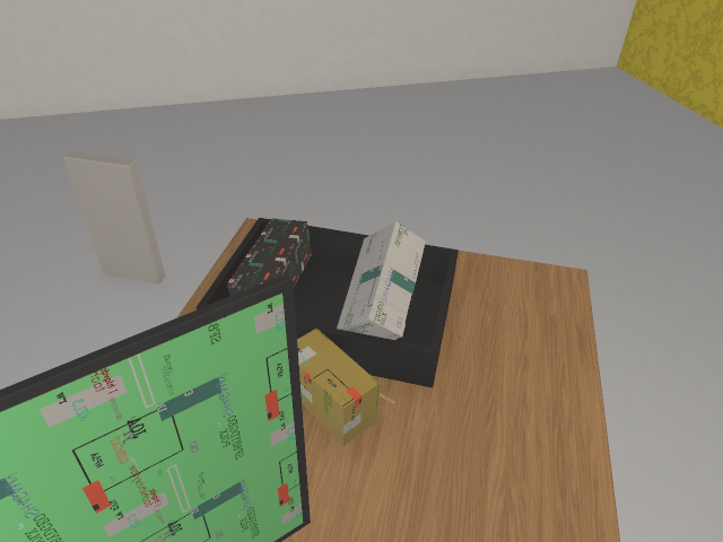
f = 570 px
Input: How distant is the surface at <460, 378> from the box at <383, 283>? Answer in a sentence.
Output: That's roughly 19.6 centimeters.
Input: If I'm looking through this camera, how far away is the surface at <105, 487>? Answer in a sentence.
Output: I'd say 39.3 centimeters.
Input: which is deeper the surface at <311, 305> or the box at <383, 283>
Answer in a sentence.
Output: The surface at <311, 305> is further away.
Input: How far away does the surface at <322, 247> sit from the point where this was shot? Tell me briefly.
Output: Somewhere near 107.5 centimeters.
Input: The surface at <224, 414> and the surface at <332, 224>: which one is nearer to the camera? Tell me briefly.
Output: Going with the surface at <224, 414>.
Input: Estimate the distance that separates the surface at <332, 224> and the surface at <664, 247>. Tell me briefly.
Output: Estimated: 146.8 centimeters.
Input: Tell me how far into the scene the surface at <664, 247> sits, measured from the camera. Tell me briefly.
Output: Depth: 249.2 centimeters.
